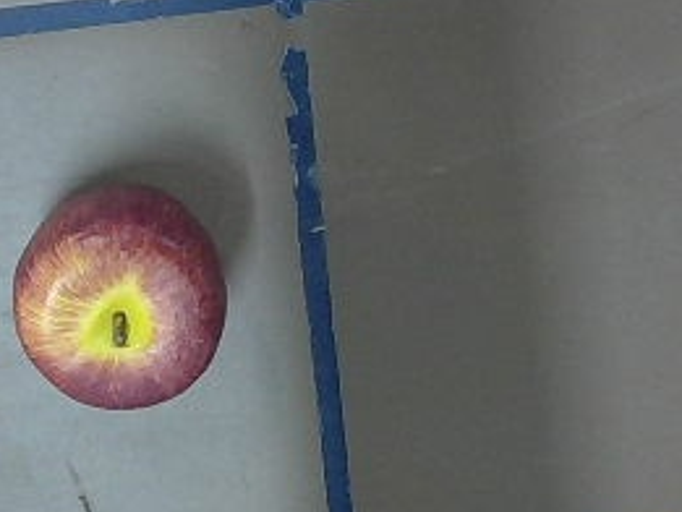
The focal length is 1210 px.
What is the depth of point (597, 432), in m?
0.491
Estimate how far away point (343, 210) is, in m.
0.465
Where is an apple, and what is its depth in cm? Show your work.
Position in the image: (121, 293)
Opposite edges: (44, 376), (197, 222)
Size in the image = √((197 - 44)² + (376 - 222)²) = 217 px
Physical size ≈ 7.4 cm
Depth = focal length · physical size / size in the image = 1210 · 7.4 / 217 = 41.3 cm
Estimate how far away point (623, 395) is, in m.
0.487
